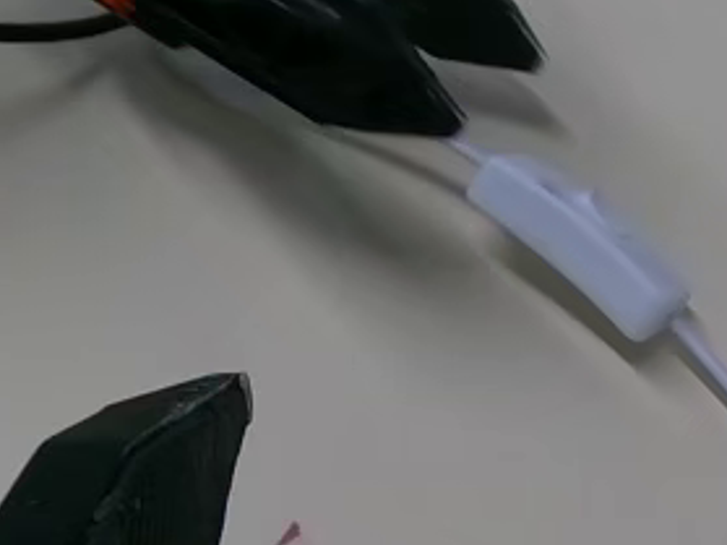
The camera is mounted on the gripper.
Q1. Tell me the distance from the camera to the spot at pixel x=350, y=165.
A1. Approx. 29.0 cm

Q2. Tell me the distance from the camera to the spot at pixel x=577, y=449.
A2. Approx. 22.8 cm

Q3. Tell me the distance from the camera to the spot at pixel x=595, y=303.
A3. Approx. 23.8 cm

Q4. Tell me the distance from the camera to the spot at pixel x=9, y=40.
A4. Approx. 32.2 cm

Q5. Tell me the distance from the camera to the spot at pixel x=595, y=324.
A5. Approx. 25.1 cm

